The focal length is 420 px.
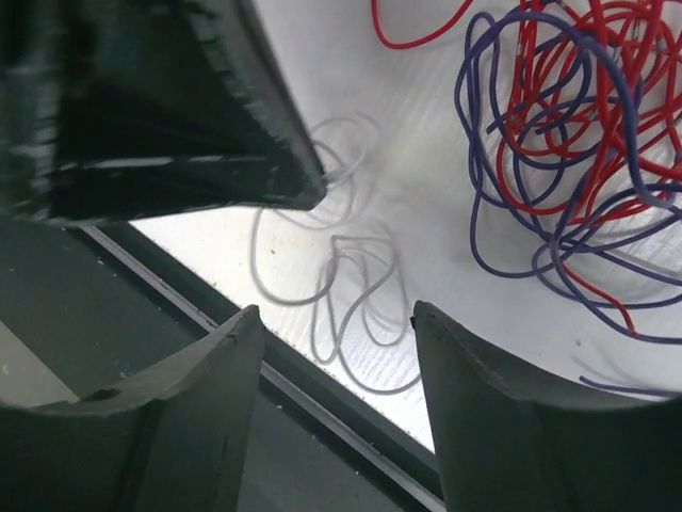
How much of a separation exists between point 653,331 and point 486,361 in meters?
0.087

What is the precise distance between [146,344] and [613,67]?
272 millimetres

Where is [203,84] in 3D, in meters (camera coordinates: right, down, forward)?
(-0.030, -0.038, 0.089)

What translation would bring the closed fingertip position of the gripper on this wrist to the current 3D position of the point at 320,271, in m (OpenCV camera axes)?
(-0.009, -0.013, 0.044)

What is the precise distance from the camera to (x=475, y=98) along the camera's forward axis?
0.474 ft

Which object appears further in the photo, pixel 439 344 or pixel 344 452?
pixel 344 452

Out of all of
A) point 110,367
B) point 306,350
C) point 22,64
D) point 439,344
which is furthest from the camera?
point 110,367

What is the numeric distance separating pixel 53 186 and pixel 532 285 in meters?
0.149

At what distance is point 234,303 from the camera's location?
226 mm

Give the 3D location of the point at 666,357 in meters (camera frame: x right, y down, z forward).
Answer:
(0.109, 0.032, 0.138)

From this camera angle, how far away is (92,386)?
0.307 meters

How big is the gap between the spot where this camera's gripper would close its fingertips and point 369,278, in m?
0.037

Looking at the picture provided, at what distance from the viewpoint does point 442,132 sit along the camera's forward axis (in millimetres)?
153

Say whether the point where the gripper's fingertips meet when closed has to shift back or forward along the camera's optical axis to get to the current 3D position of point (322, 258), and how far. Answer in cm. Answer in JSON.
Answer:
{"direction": "forward", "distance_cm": 4.2}

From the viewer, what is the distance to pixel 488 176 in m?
0.149

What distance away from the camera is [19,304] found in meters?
0.328

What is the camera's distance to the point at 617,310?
0.141 m

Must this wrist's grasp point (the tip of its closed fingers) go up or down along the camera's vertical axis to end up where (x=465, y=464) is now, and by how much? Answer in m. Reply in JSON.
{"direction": "down", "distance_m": 0.026}

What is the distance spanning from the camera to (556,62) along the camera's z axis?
130mm

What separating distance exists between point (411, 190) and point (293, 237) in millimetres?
62

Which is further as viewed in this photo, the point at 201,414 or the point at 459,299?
the point at 459,299

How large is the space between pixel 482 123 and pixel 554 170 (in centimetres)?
2.9

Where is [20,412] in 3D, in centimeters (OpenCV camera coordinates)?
(-3.1, 1.5, 4.0)

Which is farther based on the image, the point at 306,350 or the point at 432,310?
the point at 306,350

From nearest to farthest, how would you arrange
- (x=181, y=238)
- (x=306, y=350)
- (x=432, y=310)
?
(x=432, y=310), (x=306, y=350), (x=181, y=238)

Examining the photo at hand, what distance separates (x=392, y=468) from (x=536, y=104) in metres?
0.173

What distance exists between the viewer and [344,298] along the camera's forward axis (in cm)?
19.2
